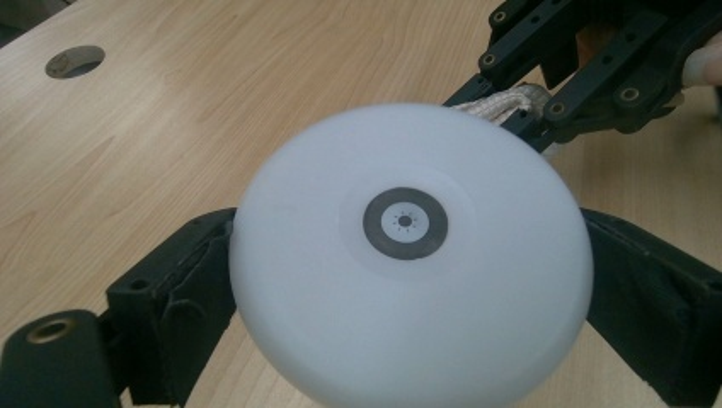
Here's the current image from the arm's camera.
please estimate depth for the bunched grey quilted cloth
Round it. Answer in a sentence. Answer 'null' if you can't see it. null
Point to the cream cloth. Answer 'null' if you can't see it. x=501, y=102
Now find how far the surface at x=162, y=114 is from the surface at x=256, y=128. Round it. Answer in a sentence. A straight line from the surface at x=256, y=128 to the surface at x=162, y=114 would be 8 cm long.
